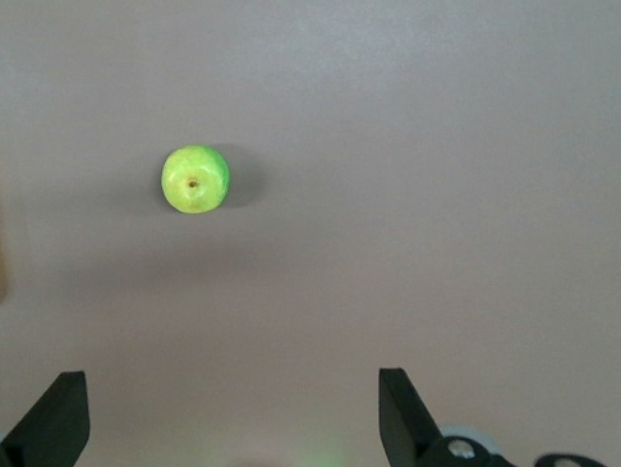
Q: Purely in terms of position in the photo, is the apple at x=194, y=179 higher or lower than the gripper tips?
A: higher
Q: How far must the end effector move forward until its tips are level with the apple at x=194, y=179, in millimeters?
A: 413 mm
